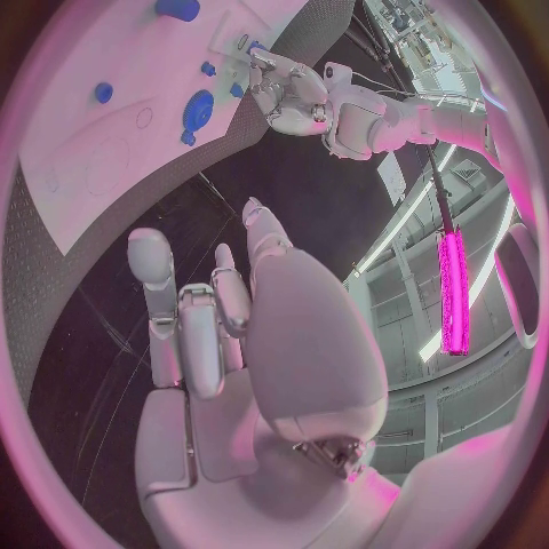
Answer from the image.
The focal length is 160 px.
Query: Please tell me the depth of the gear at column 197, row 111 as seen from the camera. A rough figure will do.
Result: around 17 centimeters
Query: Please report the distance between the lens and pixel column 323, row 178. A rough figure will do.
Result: around 92 centimeters
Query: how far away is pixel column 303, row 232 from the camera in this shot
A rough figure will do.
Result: around 105 centimeters
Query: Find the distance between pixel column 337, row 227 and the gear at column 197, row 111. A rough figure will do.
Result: around 106 centimeters
